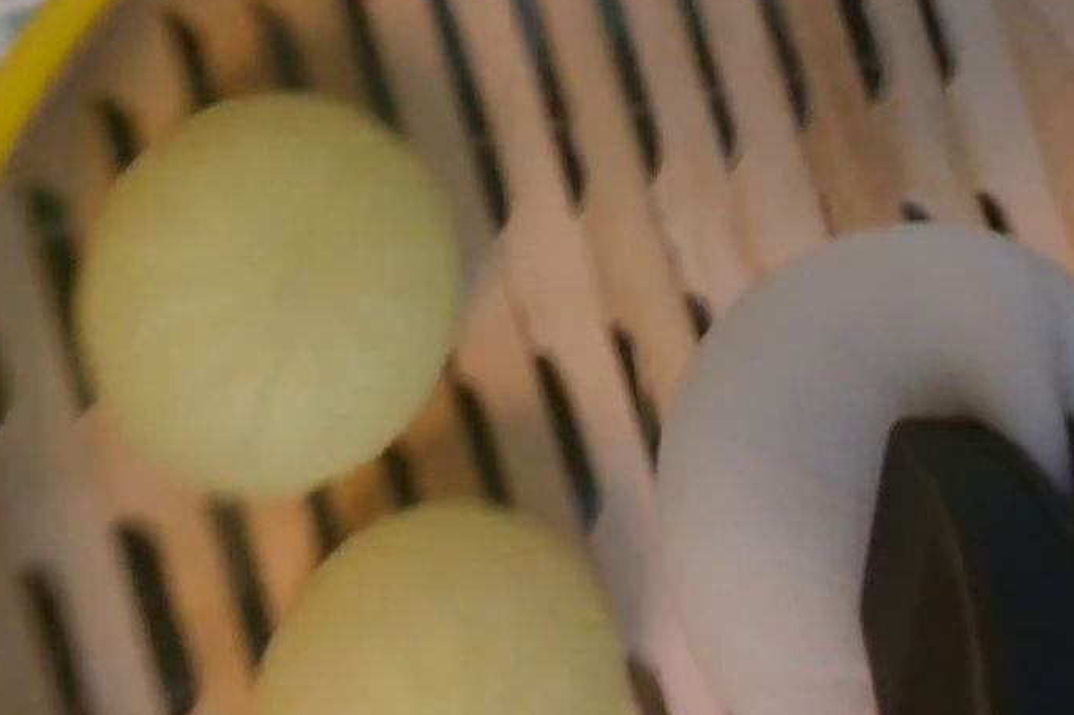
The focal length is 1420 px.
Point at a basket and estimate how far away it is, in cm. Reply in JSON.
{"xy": [746, 2], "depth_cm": 24.0}
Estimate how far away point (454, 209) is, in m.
0.233
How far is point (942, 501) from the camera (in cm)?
10.2
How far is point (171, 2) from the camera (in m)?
0.224
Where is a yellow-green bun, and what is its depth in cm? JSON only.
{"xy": [269, 286], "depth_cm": 19.1}
